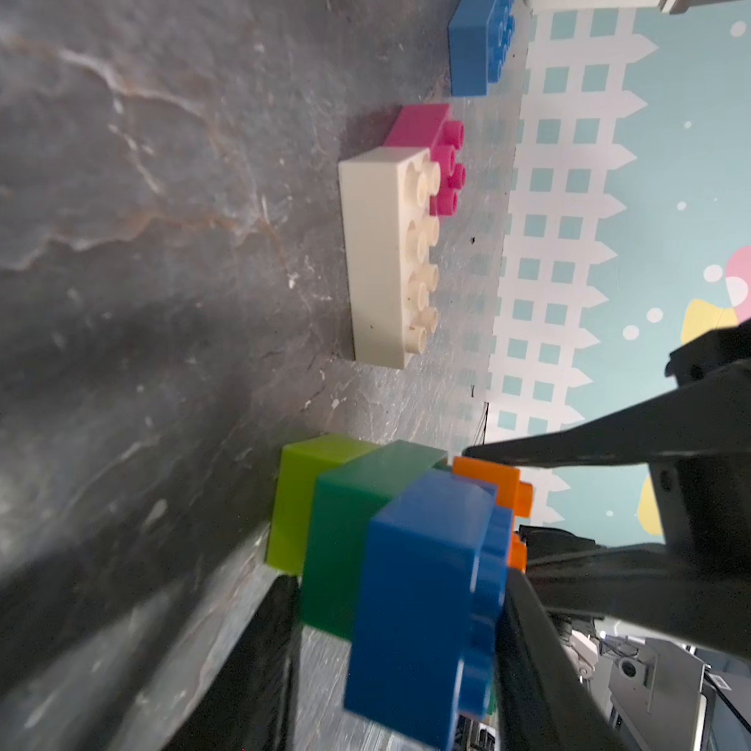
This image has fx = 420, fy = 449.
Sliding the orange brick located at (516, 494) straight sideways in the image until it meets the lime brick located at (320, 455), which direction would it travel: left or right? Left
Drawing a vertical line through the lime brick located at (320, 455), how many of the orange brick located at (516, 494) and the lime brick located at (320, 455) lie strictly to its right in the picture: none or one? One
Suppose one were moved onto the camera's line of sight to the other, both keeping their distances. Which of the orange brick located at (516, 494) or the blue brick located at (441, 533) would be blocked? The orange brick
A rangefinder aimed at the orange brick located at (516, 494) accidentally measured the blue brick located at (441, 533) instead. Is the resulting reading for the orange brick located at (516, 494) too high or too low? Too low
